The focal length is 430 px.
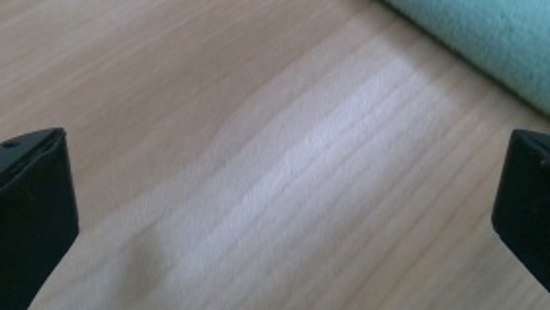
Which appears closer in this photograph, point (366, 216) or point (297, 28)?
point (366, 216)

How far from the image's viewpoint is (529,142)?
0.264ft

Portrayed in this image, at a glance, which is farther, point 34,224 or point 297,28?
point 297,28

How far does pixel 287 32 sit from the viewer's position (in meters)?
0.15

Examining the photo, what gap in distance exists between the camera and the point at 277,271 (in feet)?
0.39

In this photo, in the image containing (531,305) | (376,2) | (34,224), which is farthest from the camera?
(376,2)

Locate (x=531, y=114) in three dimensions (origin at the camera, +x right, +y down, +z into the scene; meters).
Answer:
(0.083, -0.013, 0.141)

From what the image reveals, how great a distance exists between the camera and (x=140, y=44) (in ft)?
0.49

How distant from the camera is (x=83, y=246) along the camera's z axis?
119mm

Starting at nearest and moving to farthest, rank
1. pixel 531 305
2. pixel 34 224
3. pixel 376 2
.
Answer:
pixel 34 224 < pixel 531 305 < pixel 376 2

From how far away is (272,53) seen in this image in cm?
14.8

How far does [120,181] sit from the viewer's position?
12.8cm

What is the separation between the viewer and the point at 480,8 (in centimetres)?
14.1

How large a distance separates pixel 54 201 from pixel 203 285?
0.05m

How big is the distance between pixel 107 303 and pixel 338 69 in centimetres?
10.2

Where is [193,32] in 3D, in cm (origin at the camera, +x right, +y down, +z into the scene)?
(-2.9, -4.4, 15.2)

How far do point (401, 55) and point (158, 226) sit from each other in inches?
3.90

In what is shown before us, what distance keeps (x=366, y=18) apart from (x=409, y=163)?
58mm

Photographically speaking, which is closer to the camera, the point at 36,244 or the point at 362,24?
the point at 36,244

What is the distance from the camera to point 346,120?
13.8 centimetres

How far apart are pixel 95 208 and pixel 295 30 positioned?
3.57 inches

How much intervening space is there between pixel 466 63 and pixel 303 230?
8.2 centimetres

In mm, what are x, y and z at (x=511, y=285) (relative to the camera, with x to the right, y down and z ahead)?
(64, 35, 118)
